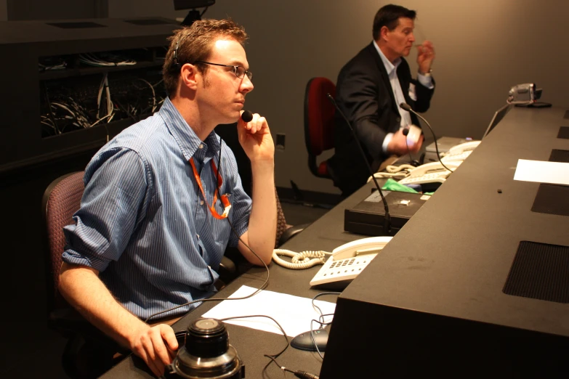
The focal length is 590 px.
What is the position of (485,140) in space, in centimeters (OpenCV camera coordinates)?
(72, -18, 212)

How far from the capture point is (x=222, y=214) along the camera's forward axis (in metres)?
1.67

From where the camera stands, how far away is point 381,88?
11.2 feet

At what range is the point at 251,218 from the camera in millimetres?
1757

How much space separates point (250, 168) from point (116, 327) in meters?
1.05

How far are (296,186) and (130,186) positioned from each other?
10.9ft

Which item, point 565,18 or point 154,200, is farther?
point 565,18

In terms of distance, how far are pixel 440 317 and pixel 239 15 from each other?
446cm

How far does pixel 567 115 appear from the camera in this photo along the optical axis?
2.84 metres

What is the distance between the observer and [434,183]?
7.45 feet

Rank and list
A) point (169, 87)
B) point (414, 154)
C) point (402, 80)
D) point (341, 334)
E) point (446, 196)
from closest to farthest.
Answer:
point (341, 334)
point (446, 196)
point (169, 87)
point (414, 154)
point (402, 80)

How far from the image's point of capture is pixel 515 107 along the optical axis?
318 centimetres

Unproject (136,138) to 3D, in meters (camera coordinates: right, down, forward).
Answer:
(-0.36, -0.13, 1.45)

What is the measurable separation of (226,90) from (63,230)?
21.6 inches

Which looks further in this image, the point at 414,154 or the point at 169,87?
the point at 414,154

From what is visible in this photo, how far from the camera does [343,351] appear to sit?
0.80 meters

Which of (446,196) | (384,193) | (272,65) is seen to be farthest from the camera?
(272,65)

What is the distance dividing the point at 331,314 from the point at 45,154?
1701mm

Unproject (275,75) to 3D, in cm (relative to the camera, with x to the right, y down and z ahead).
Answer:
(-7, -93, 483)

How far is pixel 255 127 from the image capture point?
5.75 feet

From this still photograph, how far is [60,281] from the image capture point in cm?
136

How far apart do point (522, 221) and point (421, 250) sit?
0.97ft

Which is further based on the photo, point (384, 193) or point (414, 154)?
point (414, 154)
